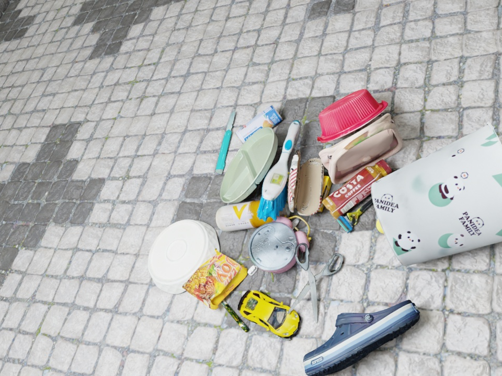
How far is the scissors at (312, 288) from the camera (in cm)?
105.3
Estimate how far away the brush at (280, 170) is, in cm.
118.3
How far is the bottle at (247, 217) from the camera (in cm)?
119.8
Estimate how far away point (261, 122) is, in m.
1.334
